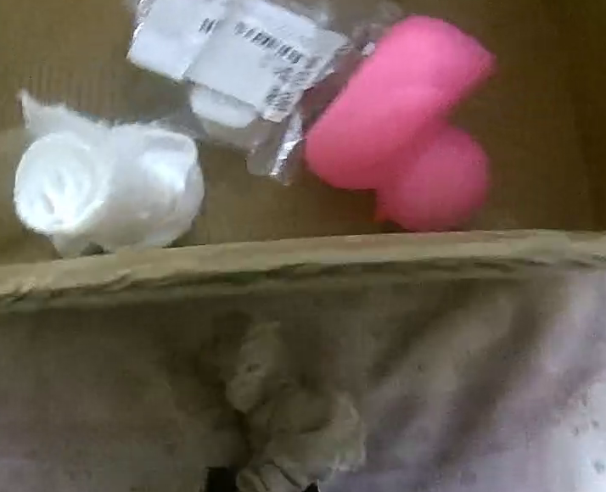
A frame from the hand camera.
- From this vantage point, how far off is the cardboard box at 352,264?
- 1.7in.
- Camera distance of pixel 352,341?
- 4.7in.
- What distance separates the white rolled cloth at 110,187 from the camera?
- 3.4in.
